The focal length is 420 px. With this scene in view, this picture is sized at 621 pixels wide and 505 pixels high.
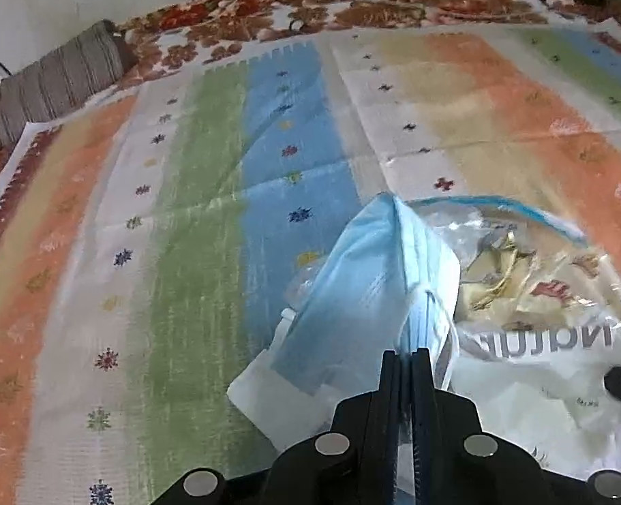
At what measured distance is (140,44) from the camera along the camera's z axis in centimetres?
87.7

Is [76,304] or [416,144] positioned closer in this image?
[76,304]

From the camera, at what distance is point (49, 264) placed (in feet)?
1.43

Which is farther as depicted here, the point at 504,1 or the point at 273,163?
the point at 504,1

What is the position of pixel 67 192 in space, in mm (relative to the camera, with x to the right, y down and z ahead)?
(-365, -87, 539)

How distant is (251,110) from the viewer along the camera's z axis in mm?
578

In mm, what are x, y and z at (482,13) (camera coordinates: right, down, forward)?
(348, -534, 757)

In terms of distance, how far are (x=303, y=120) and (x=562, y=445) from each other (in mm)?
477

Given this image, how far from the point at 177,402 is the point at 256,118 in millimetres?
397

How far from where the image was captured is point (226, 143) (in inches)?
20.72

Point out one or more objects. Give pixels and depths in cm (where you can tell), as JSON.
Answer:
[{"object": "bag", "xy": [534, 358], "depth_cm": 17.3}, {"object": "grey bolster pillow", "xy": [56, 85]}, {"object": "light-blue face mask", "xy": [369, 290]}, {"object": "striped bedsheet", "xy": [192, 221], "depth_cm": 43.0}]

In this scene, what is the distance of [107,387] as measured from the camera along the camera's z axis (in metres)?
0.31

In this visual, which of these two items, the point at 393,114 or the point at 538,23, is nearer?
the point at 393,114

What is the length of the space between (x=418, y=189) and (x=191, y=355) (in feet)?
0.85

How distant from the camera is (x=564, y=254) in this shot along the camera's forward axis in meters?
0.24

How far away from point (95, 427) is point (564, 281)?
1.190 feet

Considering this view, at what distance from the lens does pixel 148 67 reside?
0.82 meters

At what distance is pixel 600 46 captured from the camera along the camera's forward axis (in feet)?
2.08
